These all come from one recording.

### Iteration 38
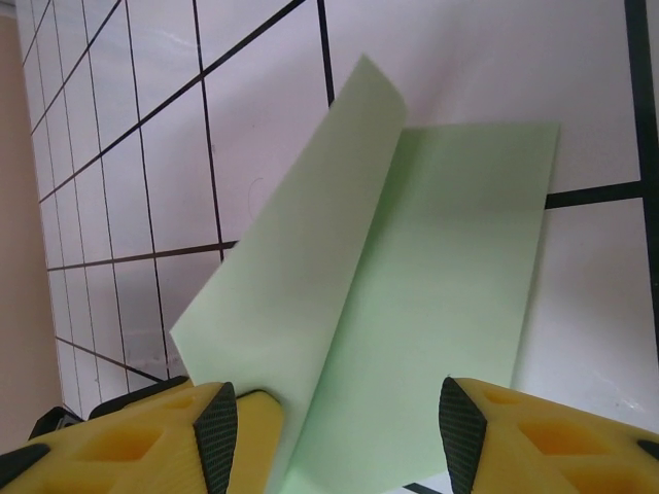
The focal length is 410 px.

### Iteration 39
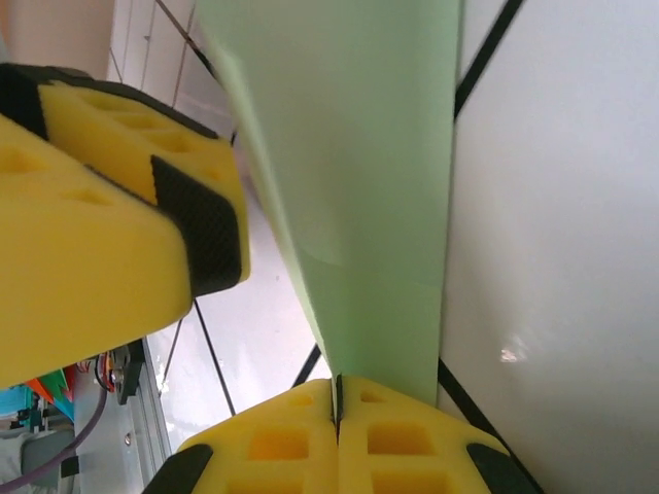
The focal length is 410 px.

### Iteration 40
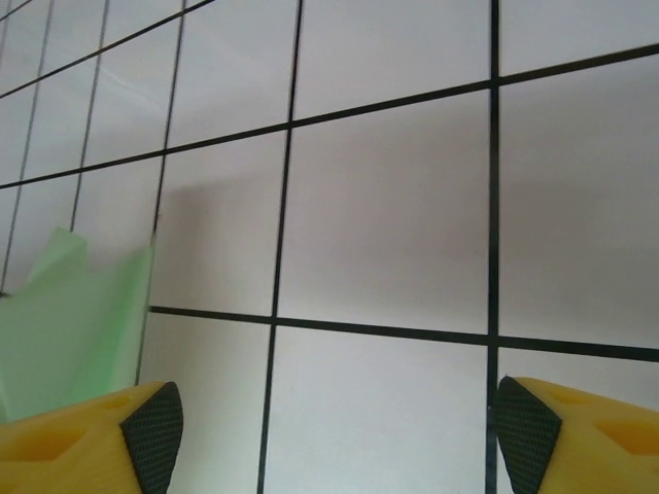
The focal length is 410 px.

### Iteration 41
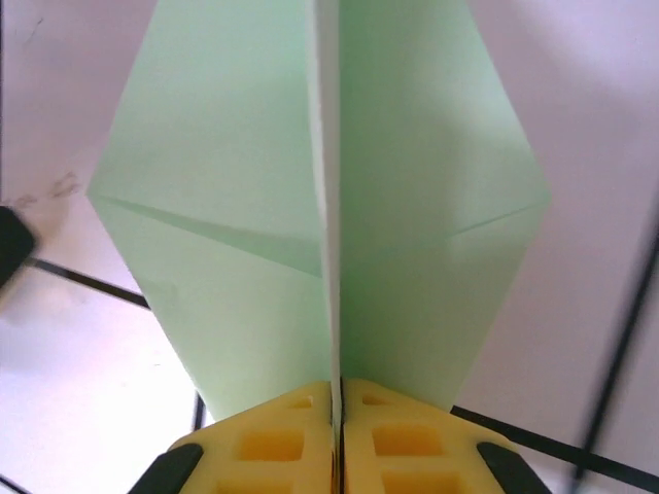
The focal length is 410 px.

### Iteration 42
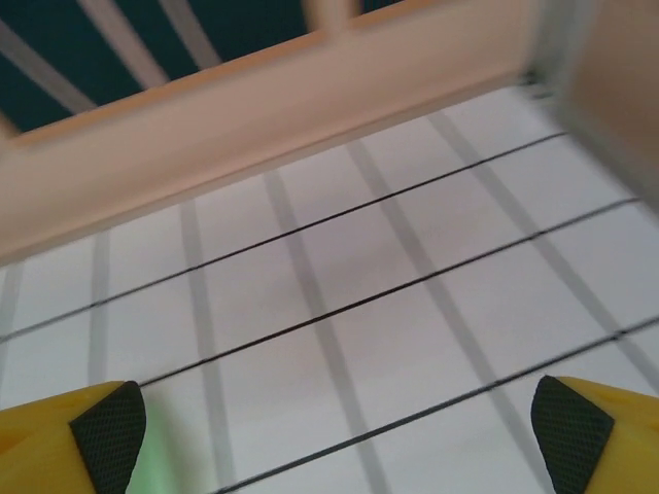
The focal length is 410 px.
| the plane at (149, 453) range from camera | 30 centimetres |
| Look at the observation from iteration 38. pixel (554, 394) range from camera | 11 centimetres |
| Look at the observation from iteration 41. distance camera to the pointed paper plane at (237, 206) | 11 centimetres |
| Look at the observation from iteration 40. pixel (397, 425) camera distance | 16 centimetres |
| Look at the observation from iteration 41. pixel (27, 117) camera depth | 14 centimetres |
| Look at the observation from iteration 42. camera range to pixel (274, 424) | 30 centimetres |
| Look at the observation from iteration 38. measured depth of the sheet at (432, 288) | 14 centimetres |
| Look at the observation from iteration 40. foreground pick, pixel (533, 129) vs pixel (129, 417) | Pixel (129, 417) |
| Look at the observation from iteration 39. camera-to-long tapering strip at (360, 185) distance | 9 centimetres |
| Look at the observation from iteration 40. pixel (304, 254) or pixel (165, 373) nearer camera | Pixel (304, 254) |
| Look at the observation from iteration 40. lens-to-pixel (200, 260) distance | 23 centimetres |
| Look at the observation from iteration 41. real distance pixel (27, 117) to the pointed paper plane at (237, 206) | 9 centimetres |
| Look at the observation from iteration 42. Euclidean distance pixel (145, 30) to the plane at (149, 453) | 35 centimetres |
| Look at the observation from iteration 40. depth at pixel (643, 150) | 13 centimetres |
